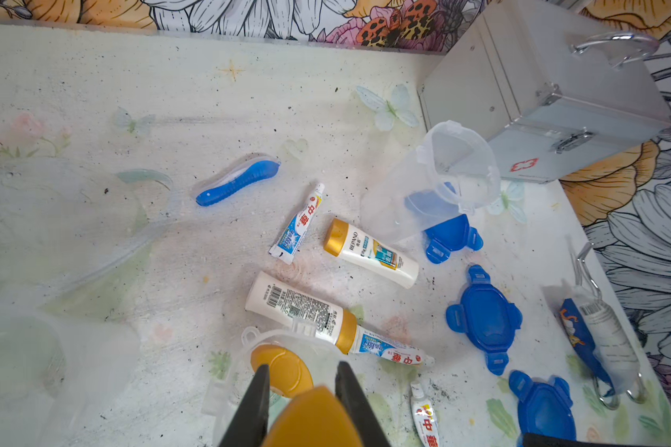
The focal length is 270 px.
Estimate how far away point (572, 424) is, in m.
0.34
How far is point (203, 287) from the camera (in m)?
0.27
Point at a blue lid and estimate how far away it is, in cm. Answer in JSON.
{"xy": [486, 316], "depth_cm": 35.2}
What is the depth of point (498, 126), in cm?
32.2
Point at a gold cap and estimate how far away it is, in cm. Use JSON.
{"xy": [338, 228], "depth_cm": 31.2}
